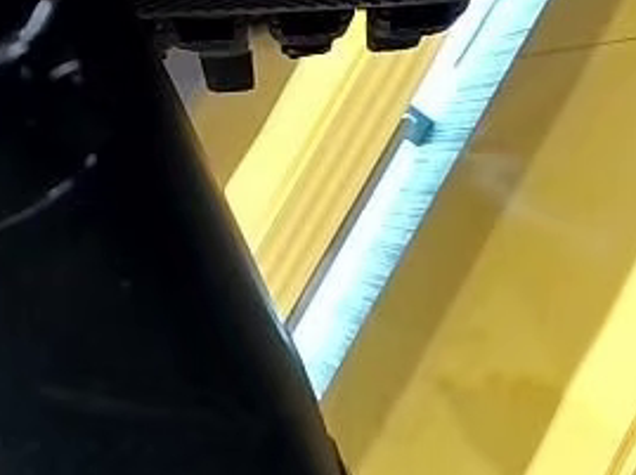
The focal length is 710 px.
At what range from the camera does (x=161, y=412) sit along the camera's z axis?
0.06m

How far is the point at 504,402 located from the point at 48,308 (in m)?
0.69

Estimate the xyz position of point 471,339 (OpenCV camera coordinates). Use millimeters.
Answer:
(156, 104, 785)

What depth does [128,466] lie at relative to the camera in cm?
6.4

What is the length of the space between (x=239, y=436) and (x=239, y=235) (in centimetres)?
1.9

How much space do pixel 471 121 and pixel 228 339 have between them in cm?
96.2

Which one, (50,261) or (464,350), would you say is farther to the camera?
(464,350)

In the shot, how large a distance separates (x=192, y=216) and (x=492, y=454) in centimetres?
67.7

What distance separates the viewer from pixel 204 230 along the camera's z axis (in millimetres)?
65

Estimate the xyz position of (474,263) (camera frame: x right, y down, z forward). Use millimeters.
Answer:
(172, 27, 841)

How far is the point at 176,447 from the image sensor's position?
64 millimetres

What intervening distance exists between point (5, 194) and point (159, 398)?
22 millimetres

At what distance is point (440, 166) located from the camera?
98.8 centimetres

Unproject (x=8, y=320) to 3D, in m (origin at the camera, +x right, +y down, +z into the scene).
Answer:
(-0.026, 0.007, 0.058)

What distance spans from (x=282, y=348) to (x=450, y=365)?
0.74 meters

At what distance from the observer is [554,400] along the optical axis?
2.195ft

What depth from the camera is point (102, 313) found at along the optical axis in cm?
5.9

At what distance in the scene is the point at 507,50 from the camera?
1.00 metres

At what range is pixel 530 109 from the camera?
2.959 ft

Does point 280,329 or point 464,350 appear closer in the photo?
point 280,329
